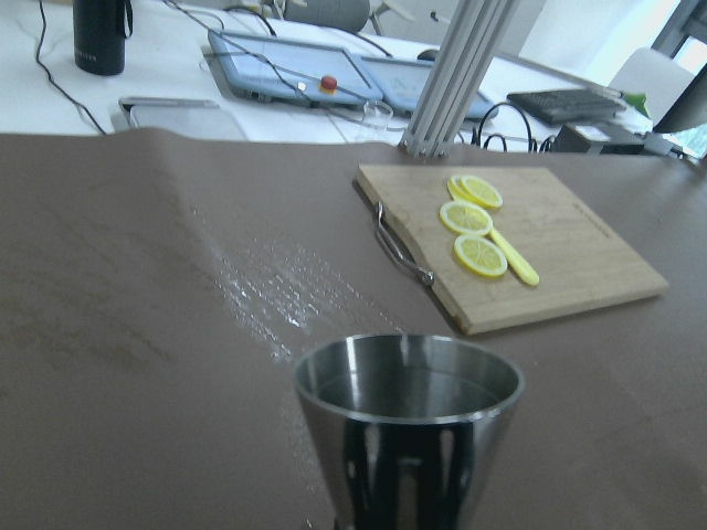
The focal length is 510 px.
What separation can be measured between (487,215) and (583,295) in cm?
13.2

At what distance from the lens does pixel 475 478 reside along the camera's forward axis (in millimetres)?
170

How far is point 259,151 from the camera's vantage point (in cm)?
57.9

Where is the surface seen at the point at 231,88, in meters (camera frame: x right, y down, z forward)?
(-0.210, -0.306, 0.878)

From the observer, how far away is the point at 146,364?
345 millimetres

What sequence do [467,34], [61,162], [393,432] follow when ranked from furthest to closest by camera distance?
[467,34] > [61,162] > [393,432]

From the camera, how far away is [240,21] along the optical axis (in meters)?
1.095

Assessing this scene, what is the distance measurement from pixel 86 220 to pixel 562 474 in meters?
0.426

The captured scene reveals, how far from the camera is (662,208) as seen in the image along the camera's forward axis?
0.833 meters

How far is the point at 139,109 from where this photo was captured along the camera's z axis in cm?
70.3

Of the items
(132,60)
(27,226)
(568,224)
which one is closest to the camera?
(27,226)

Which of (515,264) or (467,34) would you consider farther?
(467,34)

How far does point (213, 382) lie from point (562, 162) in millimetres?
704

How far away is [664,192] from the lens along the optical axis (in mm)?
887

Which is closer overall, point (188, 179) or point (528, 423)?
point (528, 423)

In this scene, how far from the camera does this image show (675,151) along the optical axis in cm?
122.8

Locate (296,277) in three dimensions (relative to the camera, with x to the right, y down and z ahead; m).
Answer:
(-0.051, 0.009, 0.451)

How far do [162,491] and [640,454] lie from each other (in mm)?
371

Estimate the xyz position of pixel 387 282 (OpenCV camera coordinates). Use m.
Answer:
(0.031, 0.013, 0.484)

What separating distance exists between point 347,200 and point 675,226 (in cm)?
55.5

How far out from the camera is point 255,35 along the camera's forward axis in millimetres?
1012

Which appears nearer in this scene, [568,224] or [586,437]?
[586,437]

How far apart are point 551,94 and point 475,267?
108.7cm
